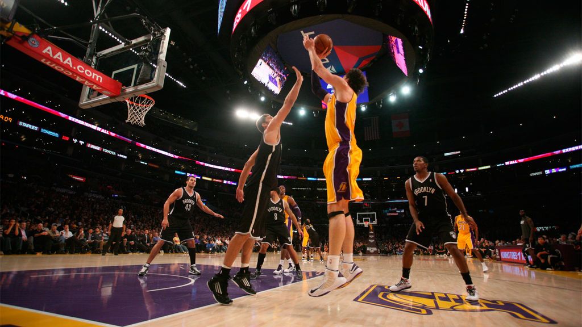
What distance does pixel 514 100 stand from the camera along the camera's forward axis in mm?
27078

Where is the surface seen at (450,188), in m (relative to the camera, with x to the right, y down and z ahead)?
(2.35, 0.37, 4.11)

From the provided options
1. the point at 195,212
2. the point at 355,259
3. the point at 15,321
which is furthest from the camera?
the point at 195,212

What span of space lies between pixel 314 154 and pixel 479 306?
1498 inches

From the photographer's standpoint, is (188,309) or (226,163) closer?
(188,309)

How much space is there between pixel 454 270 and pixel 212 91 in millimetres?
21468

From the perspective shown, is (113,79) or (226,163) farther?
(226,163)

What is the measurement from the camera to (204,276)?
18.0 ft

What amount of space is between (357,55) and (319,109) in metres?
2.74

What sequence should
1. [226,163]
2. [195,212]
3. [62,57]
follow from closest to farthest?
[62,57] < [195,212] < [226,163]

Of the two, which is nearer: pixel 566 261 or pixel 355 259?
pixel 566 261

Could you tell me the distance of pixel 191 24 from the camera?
1536 centimetres

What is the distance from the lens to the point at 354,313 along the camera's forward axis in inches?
108

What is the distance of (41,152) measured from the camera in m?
21.2

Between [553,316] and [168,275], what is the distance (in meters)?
5.86

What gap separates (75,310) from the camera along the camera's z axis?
2455 mm

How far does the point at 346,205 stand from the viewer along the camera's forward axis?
3037mm

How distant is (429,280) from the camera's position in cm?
588

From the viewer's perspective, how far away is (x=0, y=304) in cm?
249

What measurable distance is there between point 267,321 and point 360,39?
35.3 ft

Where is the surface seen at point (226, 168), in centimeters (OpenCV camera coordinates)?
(-838, 63, 3616)

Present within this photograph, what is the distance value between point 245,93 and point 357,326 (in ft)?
75.5

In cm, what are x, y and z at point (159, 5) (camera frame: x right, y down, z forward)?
(-655, -792, 1392)
